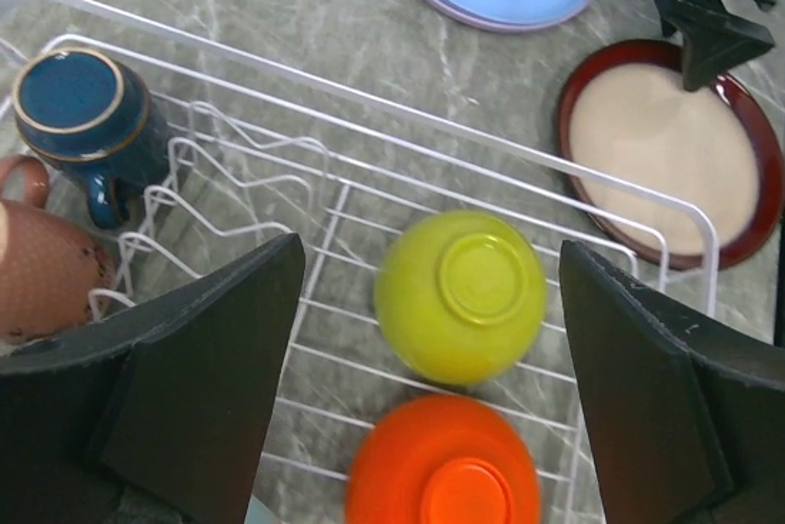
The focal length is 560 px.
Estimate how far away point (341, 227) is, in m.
0.389
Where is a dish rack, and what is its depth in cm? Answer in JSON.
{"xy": [341, 166], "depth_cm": 40.5}
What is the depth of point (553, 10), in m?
0.473
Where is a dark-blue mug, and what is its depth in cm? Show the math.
Position in the image: (87, 116)
Edges: (51, 164), (144, 85)
Apparent size = √((144 − 51)² + (164 − 85)²) = 122 px
Real size ≈ 6.1 cm
Distance from the camera = focal length × real size / apparent size = 560 × 6.1 / 122 = 28.0 cm
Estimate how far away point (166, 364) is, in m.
0.081
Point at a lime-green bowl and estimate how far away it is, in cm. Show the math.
Position in the image: (461, 280)
Edges: (400, 357), (521, 236)
Apparent size = √((521 − 400)² + (357 − 236)²) = 171 px
Real size ≈ 10.2 cm
Distance from the camera = focal length × real size / apparent size = 560 × 10.2 / 171 = 33.4 cm
